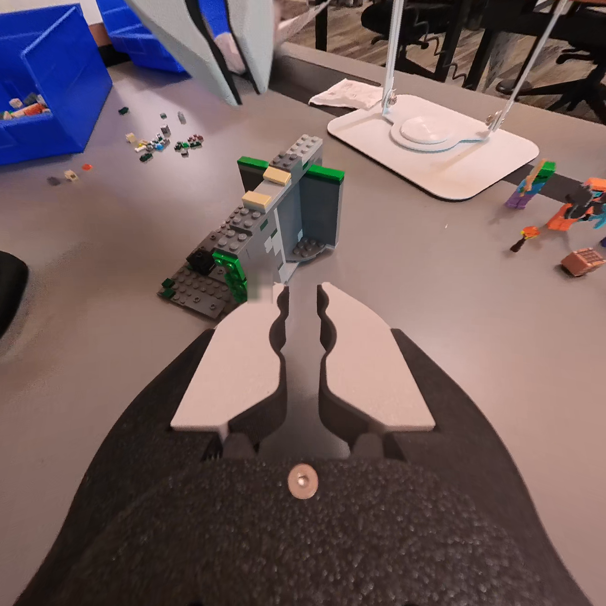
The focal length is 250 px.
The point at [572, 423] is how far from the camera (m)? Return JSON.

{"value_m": 0.152}

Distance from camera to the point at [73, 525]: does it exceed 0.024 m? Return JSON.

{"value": true}

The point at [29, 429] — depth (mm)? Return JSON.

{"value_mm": 168}

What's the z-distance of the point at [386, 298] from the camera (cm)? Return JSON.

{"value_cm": 20.7}

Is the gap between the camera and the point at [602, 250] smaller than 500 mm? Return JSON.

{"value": true}

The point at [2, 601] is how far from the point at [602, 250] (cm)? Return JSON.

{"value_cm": 46.0}

